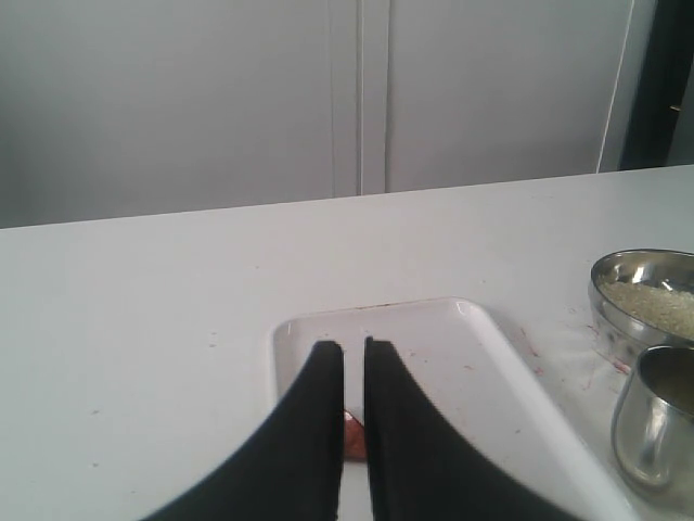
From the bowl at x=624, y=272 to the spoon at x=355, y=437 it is 30.6 centimetres.
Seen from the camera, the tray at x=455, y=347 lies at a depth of 45.5 centimetres.
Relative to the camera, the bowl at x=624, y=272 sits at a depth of 50.0 centimetres.
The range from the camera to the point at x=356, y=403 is 39.3 centimetres.
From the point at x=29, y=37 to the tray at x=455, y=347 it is 76.8 centimetres.
